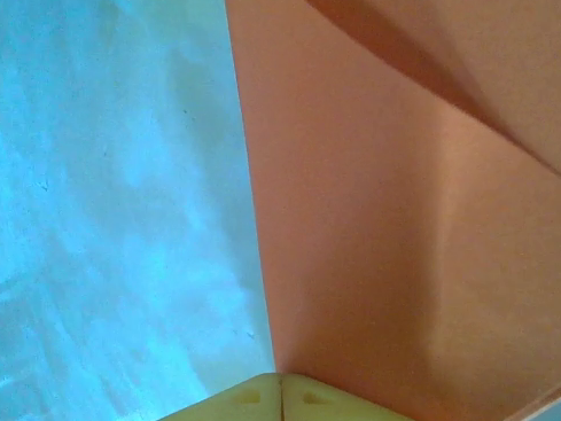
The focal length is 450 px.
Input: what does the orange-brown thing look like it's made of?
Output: It looks like paper or thin card.
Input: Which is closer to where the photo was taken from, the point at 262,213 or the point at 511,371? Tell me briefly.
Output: The point at 511,371.
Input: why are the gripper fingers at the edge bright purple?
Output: They're not purple, they're yellow.
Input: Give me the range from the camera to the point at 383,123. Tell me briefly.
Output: Its depth is about 6.8 cm.
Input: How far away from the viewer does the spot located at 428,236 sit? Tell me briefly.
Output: 6.6 cm.
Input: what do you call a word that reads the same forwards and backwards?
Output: It's called a palindrome.
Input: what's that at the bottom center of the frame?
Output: The gripper's finger tips.
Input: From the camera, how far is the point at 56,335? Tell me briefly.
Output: Maybe 17.7 cm.
